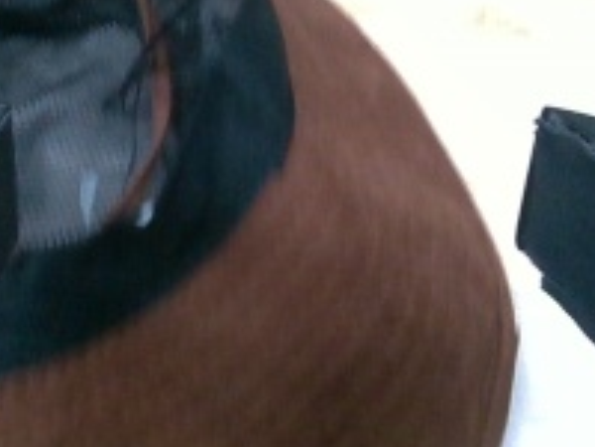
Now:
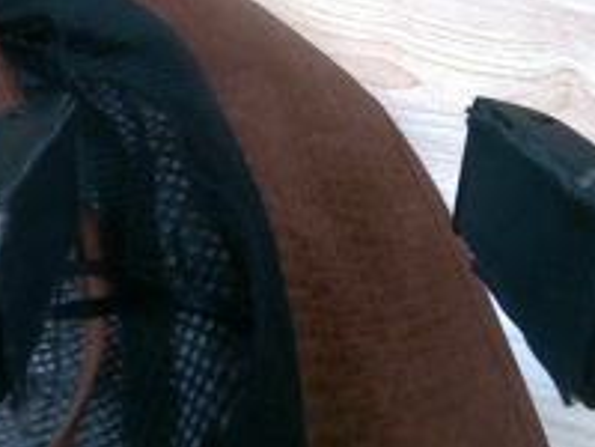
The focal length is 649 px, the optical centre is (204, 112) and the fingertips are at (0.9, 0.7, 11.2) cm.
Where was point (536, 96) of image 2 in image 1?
[466, 17]
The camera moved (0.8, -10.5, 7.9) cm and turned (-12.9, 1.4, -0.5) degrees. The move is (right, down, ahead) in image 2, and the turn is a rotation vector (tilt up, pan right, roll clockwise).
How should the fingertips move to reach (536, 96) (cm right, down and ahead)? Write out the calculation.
Same point in image 1: (466, 17)
Lens distortion: small
Corrected for the turn = (466, 17) rotated by (12.9, -1.4, 0.5) degrees = (464, -136)
Disparity in y = -136 − 96 = -232 px
Pixels from centre = -136 − 112 = -248 px
Depth = (focal length × move down − pixels from centre × move ahead) ÷ disparity = (649 × (-10.5) − (-248) × 7.9) ÷ (-232) = (-6814.5 − (-1959.2)) ÷ (-232) = -4855.3 ÷ (-232) = 20.9 cm
Right of the camera = (x − centre x) × depth ÷ focal length = (536 − 204) × 20.9 ÷ 649 = 10.7 cm
Down from the camera = (y − centre y) × depth ÷ focal length = (96 − 112) × 20.9 ÷ 649 = -0.5 cm
Offset = (right, down, depth) − fingertips = (10.7, -0.5, 20.9) − (0.9, 0.7, 11.2) = (9.8, -1.2, 9.7) cm
Would the fingertips close on that exact spot? no
